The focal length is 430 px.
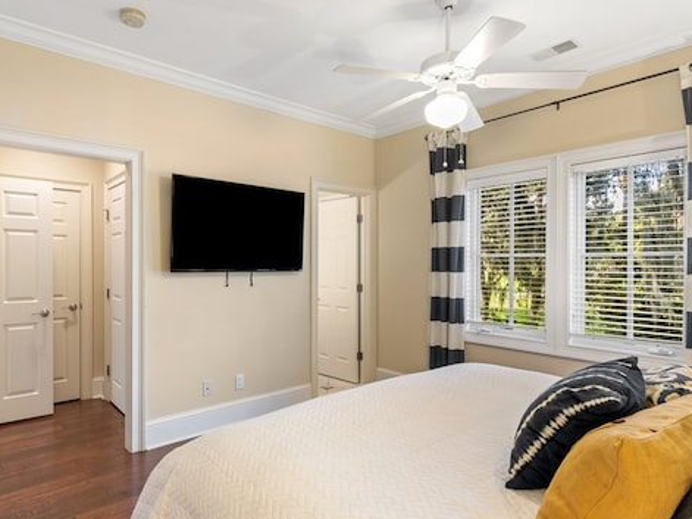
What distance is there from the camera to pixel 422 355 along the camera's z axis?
4.18m

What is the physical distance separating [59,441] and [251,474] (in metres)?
2.70

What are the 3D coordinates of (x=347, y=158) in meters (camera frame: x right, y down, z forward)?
(0.00, -1.00, 4.39)

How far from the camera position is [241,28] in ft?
8.58

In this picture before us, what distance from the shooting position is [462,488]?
1196 mm

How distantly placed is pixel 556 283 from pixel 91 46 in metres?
3.63

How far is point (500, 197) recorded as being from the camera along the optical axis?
3.84 m

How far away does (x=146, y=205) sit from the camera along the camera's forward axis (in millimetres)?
2994

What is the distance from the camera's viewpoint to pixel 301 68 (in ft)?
10.4

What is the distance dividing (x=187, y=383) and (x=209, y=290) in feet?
2.40

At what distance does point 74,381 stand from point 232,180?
101 inches

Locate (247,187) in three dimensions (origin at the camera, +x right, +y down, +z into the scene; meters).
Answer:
(-0.81, -0.58, 3.49)

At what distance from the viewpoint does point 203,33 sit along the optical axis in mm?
2642

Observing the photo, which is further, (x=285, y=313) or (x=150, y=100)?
(x=285, y=313)

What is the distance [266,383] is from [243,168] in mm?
1848

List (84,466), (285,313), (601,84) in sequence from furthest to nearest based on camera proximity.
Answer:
(285,313)
(601,84)
(84,466)

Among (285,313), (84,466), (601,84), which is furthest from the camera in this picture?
(285,313)

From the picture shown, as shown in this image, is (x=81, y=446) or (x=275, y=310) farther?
(x=275, y=310)

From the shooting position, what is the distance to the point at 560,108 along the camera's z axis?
3.44 m

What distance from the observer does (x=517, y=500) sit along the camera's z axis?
3.76 ft

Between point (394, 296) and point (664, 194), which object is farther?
point (394, 296)

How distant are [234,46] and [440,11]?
127 cm

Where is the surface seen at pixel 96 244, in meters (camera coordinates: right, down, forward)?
(-2.48, -0.15, 4.09)
